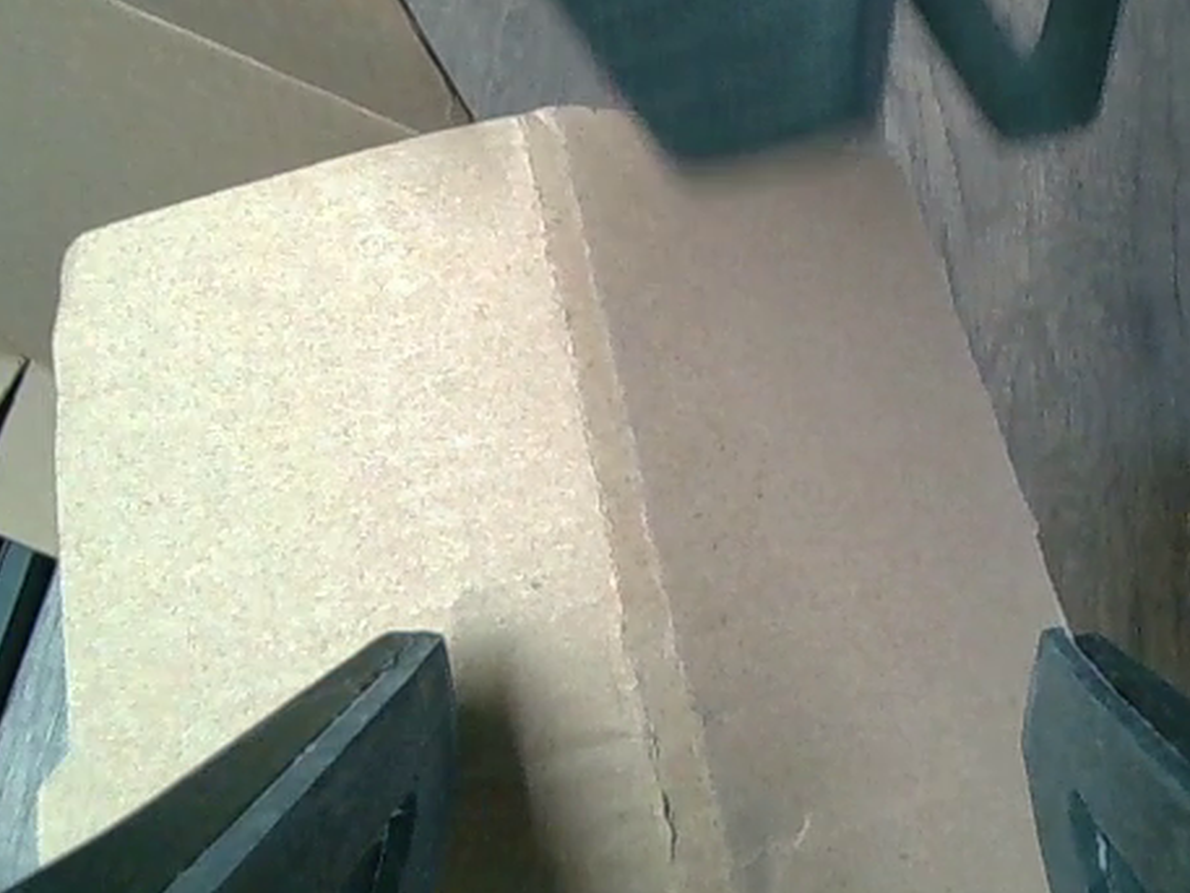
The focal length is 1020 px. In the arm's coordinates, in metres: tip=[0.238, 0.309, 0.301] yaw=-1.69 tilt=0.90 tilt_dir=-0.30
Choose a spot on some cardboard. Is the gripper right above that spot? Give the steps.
Cardboard: pixel (618, 423)
Spot straight below the gripper: (737, 694)
Error right in the image ≈ -0.013 m
Error up in the image ≈ 0.026 m
Image right, in the arm's axes = (cos(yaw), sin(yaw)) = (cos(-1.69), sin(-1.69)) = (-0.119, -0.993)
Image up, in the arm's axes = (-sin(yaw), cos(yaw)) = (0.993, -0.119)
Move = error right × image right + error up × image up = -0.013 × (-0.119, -0.993) + 0.026 × (0.993, -0.119) = (0.027, 0.010) m
Goal = tip + move = (0.238, 0.309) + (0.027, 0.010) = (0.265, 0.319) m
Length of the move = √(0.027² + 0.010²) = 0.029 m
Lined up (within 0.02 m)? 0.029 ≥ 0.02, so no
